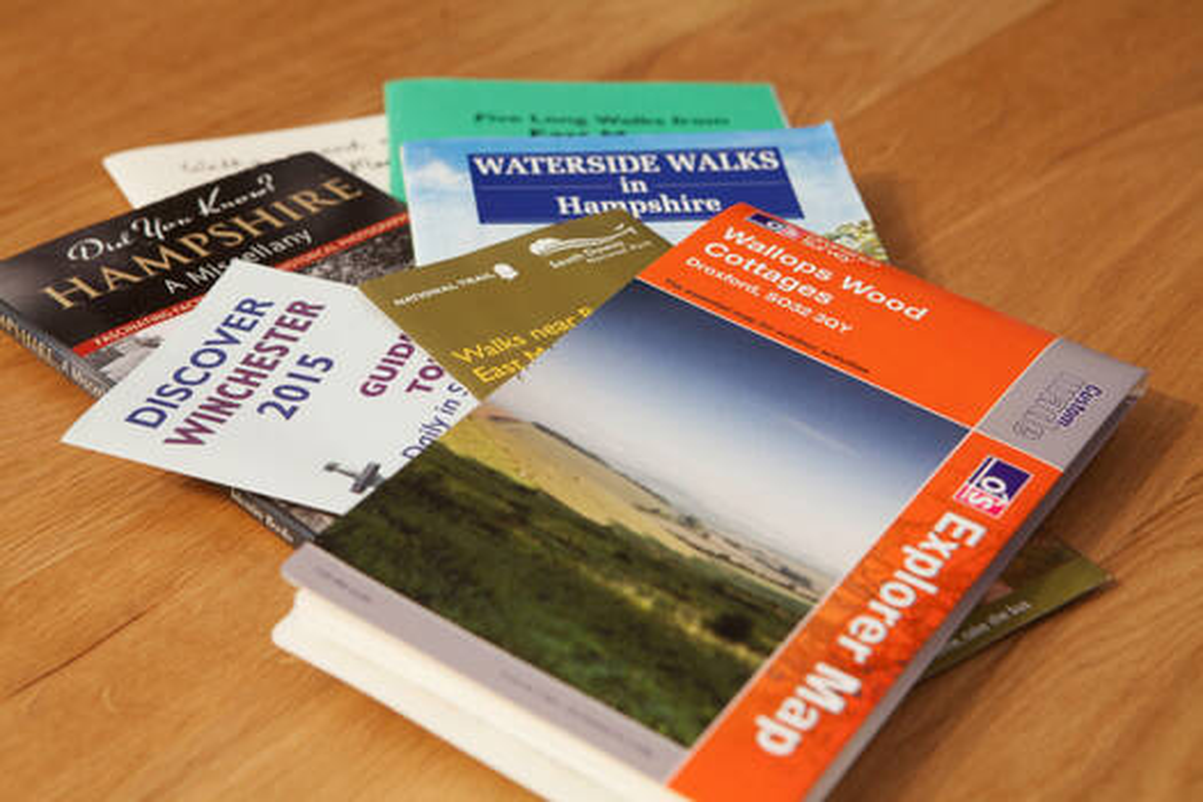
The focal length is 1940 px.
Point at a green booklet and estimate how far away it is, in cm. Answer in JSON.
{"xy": [569, 111], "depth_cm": 69.9}
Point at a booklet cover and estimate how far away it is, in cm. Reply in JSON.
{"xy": [633, 184], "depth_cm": 64.3}
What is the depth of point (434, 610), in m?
0.482
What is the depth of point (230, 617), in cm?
51.6
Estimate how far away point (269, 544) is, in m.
0.533
